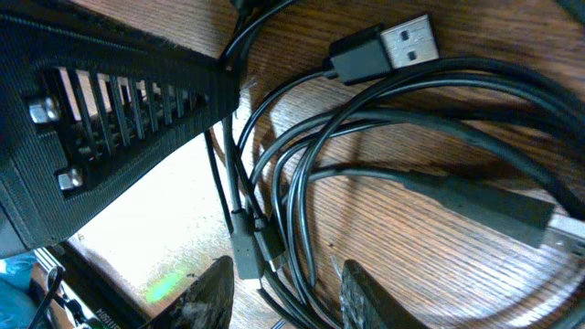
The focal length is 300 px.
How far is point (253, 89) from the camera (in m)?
0.127
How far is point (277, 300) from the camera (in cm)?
16.2
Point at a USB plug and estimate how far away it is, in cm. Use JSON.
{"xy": [377, 50], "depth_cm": 8.6}
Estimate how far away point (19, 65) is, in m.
0.067
